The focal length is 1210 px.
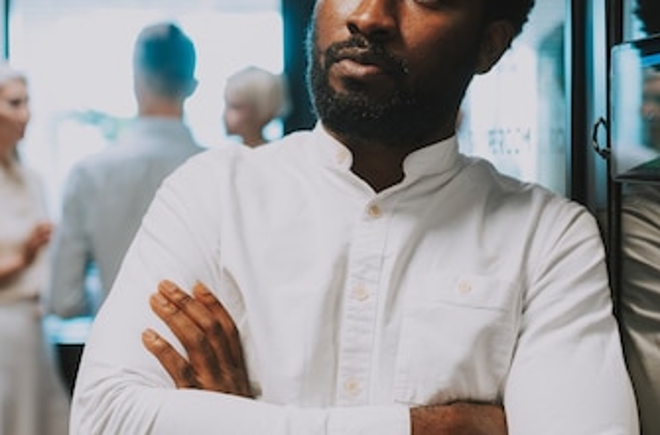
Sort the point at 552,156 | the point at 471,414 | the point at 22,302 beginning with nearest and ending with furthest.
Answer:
the point at 471,414
the point at 552,156
the point at 22,302

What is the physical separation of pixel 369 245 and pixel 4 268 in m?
2.28

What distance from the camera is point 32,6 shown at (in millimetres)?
3902

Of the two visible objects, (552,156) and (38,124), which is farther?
(38,124)

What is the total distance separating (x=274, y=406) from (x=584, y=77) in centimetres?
73

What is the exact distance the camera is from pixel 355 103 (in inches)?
58.1

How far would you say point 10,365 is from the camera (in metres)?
3.56

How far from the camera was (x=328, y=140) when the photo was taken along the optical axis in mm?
1576

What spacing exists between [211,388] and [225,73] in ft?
8.61

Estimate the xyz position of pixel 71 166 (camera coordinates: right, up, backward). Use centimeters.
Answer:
(-78, 15, -363)

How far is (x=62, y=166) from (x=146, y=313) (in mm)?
2564

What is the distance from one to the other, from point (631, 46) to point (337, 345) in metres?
0.52

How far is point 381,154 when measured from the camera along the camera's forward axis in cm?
157

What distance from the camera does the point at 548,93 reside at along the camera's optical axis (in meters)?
1.95

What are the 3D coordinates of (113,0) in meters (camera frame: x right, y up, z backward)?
(-0.71, 0.71, -3.92)

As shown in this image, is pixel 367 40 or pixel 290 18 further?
pixel 290 18

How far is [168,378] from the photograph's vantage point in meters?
1.44

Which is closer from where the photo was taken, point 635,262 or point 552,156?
point 635,262

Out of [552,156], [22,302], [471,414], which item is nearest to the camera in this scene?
[471,414]

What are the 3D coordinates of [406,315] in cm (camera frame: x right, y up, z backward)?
(9, -12, -144)

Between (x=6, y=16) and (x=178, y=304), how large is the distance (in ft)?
8.91

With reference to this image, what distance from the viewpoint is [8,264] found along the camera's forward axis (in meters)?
3.55

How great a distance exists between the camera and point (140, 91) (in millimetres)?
3425
